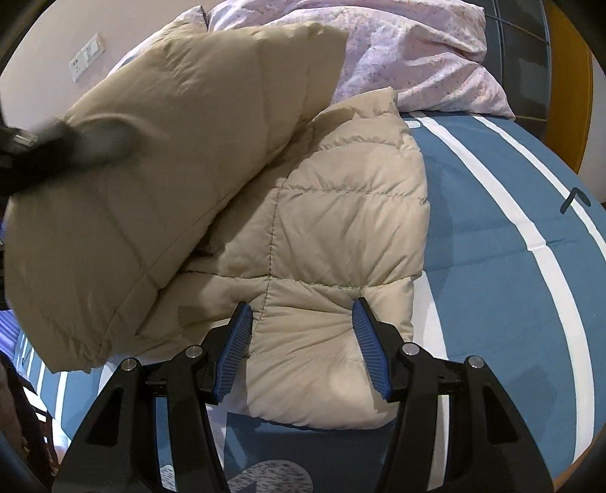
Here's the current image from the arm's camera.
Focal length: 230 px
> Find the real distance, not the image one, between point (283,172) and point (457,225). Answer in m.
0.145 m.
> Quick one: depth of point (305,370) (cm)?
9.4 cm.
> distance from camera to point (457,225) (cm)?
16.1 cm.
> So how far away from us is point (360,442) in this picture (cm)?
8.7 cm.
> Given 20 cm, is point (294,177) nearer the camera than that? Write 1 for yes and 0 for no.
1
